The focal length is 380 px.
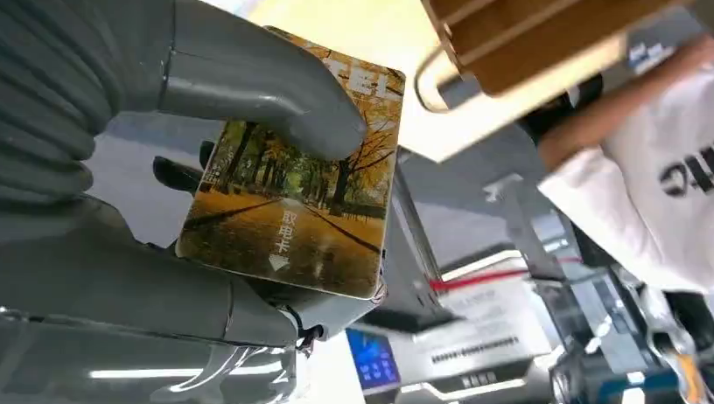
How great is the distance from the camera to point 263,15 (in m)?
0.292

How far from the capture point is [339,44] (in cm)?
35.0

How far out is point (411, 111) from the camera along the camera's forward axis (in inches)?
19.45

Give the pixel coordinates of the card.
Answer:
[293,196]

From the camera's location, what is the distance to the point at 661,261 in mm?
679

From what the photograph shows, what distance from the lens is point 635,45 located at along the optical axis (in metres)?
0.530
